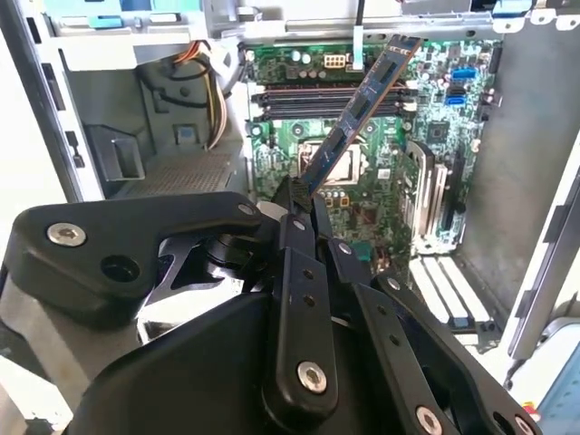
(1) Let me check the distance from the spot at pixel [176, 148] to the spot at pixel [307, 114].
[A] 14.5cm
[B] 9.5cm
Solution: A
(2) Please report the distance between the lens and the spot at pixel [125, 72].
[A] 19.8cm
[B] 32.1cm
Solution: B
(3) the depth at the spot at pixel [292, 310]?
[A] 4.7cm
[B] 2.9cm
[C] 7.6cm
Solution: C
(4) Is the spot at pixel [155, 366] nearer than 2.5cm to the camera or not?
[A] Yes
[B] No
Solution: B
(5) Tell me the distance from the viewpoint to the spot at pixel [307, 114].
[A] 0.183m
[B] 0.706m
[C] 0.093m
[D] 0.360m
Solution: D
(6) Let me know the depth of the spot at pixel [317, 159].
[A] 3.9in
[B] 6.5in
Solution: B
